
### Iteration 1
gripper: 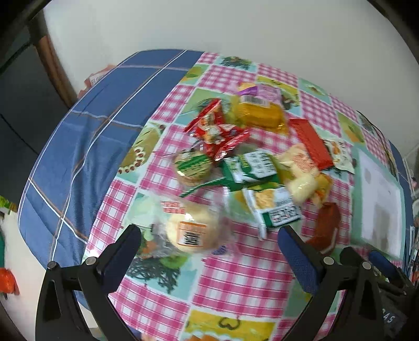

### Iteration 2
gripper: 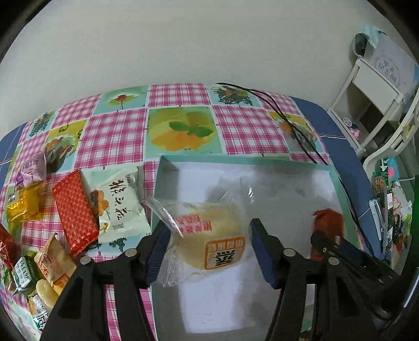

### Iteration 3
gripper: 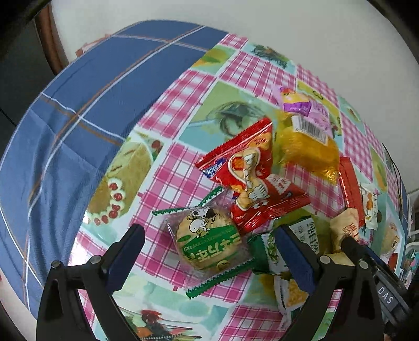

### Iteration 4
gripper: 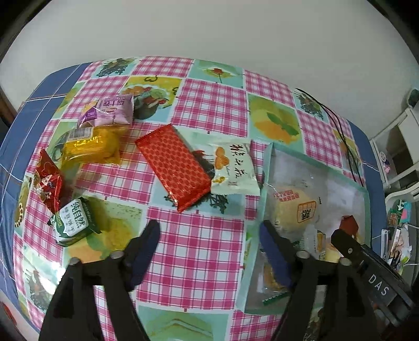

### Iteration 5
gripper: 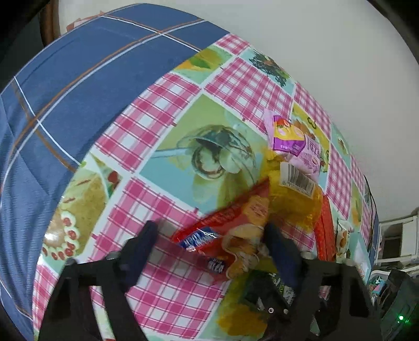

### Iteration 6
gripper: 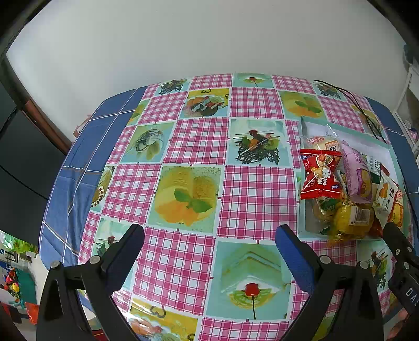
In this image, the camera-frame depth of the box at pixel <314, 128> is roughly 275 millimeters.
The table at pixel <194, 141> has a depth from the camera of 319 millimeters.
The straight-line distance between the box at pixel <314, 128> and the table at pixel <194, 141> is 259 millimeters.
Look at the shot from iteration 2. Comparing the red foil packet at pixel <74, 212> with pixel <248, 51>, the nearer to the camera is the red foil packet at pixel <74, 212>.
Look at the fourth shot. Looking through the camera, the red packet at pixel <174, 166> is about 198 millimeters away.
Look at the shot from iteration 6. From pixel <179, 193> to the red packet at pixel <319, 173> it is 220 millimeters.
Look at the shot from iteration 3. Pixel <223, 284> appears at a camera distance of 123 millimeters.
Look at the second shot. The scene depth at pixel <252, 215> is 194 millimeters.
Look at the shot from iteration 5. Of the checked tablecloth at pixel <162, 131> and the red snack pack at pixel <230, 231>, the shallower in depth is the red snack pack.
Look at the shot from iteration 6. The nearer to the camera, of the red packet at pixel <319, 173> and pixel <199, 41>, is the red packet at pixel <319, 173>.
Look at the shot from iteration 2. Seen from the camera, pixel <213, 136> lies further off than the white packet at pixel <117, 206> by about 89 millimeters.
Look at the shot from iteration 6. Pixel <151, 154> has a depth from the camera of 324 millimeters.
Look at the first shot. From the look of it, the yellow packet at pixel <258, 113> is 245 millimeters from the camera.
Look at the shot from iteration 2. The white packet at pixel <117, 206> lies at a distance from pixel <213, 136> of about 170 millimeters.
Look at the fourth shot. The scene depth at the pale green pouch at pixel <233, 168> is 200 millimeters.
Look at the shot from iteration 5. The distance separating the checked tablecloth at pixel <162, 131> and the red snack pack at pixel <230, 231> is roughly 105 millimeters.
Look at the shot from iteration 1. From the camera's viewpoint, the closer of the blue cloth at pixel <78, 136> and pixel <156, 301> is pixel <156, 301>.
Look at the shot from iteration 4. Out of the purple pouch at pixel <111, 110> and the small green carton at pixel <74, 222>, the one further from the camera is the purple pouch.
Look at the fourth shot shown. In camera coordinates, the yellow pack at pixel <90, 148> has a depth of 161 millimeters.
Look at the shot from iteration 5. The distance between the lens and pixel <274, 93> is 216 millimeters.
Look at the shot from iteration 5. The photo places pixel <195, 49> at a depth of 184 millimeters.
